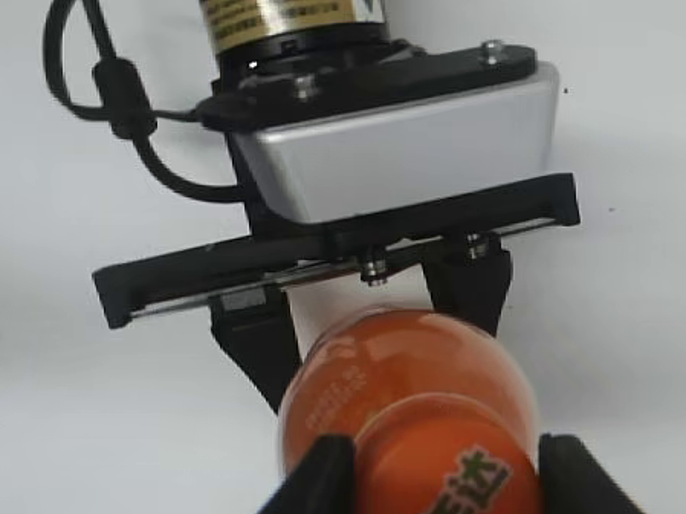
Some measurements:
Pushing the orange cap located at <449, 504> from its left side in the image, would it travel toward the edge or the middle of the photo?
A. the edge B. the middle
A
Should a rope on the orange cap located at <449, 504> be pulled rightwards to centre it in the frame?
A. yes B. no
B
